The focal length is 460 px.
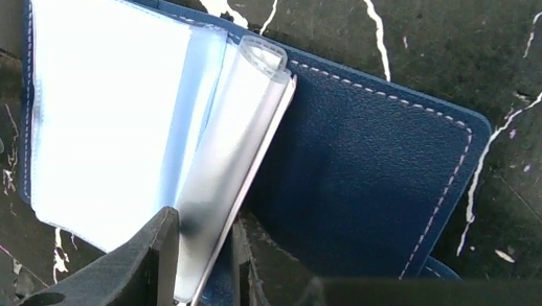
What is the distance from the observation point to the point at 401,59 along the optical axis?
0.117 meters

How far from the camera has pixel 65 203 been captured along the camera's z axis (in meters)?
0.172

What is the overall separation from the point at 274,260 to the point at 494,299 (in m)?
0.063

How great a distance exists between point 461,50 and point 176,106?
0.261 ft

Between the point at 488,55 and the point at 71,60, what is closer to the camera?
the point at 488,55

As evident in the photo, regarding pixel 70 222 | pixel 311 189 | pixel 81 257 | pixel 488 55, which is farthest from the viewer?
pixel 81 257

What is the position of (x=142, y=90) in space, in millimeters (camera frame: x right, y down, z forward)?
(-41, -20, 142)

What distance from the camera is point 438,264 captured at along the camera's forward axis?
0.411 ft

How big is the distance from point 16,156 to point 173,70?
5.09 inches

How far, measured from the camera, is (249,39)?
5.05 inches

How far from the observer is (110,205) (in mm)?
163

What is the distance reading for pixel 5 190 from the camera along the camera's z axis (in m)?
0.231

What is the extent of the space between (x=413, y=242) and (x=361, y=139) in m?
0.031

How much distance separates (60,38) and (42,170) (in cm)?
5.6

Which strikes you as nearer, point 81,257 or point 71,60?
point 71,60

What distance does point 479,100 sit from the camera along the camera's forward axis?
112mm

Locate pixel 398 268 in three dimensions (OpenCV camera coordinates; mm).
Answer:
(34, 32, 127)

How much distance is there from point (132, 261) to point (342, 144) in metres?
0.065

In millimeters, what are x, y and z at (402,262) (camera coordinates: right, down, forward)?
(35, 30, 127)

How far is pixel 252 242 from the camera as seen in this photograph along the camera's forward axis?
0.106m

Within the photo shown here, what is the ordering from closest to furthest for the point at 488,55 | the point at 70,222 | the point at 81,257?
the point at 488,55 < the point at 70,222 < the point at 81,257

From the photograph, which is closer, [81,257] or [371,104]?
[371,104]

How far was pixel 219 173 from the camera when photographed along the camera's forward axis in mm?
132
